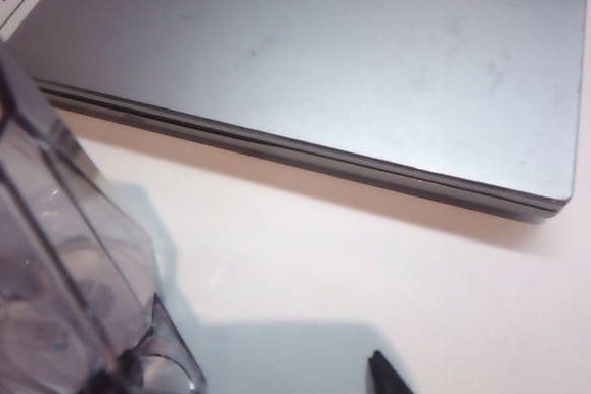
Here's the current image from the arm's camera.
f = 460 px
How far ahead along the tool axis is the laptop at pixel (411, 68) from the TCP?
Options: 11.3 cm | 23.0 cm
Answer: 11.3 cm
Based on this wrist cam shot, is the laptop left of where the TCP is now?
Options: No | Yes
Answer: No
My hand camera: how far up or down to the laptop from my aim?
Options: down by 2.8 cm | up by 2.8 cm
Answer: up by 2.8 cm
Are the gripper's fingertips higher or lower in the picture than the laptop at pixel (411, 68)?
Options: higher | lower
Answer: lower
